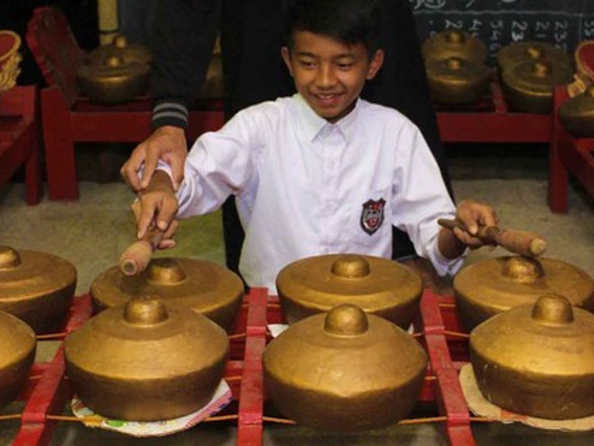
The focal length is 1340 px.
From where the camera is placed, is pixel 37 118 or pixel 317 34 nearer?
pixel 317 34

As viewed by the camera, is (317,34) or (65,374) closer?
(65,374)

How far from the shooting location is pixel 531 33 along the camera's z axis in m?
5.66

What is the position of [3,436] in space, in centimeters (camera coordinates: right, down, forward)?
(-67, 49, 306)

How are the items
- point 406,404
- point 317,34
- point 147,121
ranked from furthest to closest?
point 147,121 → point 317,34 → point 406,404

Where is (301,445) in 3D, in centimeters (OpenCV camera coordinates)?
(1, 50, 301)

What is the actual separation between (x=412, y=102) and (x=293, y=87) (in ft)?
1.12

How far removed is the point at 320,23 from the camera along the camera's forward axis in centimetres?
267

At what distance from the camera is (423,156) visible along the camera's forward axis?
296 centimetres

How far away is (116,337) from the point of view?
2052 millimetres

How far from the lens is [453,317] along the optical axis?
8.21ft

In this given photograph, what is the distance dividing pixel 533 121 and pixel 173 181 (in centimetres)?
251

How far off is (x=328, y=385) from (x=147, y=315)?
1.02 feet

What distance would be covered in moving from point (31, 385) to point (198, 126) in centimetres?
263

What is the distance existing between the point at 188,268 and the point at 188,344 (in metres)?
0.42

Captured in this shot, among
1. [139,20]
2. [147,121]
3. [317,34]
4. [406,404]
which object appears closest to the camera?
[406,404]

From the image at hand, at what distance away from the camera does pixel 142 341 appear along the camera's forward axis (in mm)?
2042

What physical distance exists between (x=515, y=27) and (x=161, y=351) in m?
3.93

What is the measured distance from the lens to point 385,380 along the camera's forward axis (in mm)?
1997

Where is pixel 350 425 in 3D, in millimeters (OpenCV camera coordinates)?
(80, 305, 2014)

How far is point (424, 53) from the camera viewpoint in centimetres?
522

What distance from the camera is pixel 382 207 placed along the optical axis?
2.96m

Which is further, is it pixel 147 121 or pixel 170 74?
pixel 147 121
